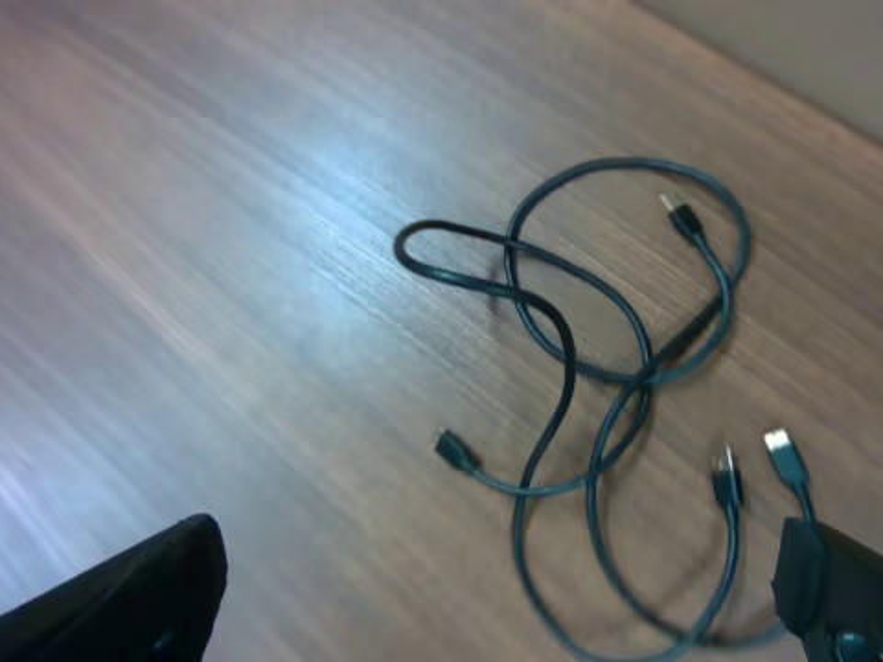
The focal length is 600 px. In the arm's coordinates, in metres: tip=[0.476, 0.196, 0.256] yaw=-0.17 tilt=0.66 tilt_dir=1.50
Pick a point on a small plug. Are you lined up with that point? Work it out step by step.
Small plug: pixel (685, 221)
Going straight down, the gripper lands at: (546, 492)
Offset right in the image ≈ 0.086 m
Offset up in the image ≈ 0.162 m
Image right, in the arm's axes = (cos(yaw), sin(yaw)) = (cos(-0.17), sin(-0.17)) = (0.986, -0.169)
Image up, in the arm's axes = (-sin(yaw), cos(yaw)) = (0.169, 0.986)
Move = offset right × image right + offset up × image up = 0.086 × (0.986, -0.169) + 0.162 × (0.169, 0.986) = (0.112, 0.145) m
Target = tip + move = (0.476, 0.196) + (0.112, 0.145) = (0.588, 0.341) m
Length of the move = √(0.112² + 0.145²) = 0.183 m
Lined up (within 0.02 m)? 0.183 ≥ 0.02, so no
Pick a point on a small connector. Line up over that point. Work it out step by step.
Small connector: pixel (725, 477)
Going straight down, the gripper lands at: (546, 492)
Offset right in the image ≈ 0.101 m
Offset up in the image ≈ 0.009 m
Image right, in the arm's axes = (cos(yaw), sin(yaw)) = (cos(-0.17), sin(-0.17)) = (0.986, -0.169)
Image up, in the arm's axes = (-sin(yaw), cos(yaw)) = (0.169, 0.986)
Move = offset right × image right + offset up × image up = 0.101 × (0.986, -0.169) + 0.009 × (0.169, 0.986) = (0.101, -0.008) m
Target = tip + move = (0.476, 0.196) + (0.101, -0.008) = (0.577, 0.188) m
Length of the move = √(0.101² + (-0.008)²) = 0.101 m
Lined up before the move (within 0.02 m)? 0.101 ≥ 0.02, so no
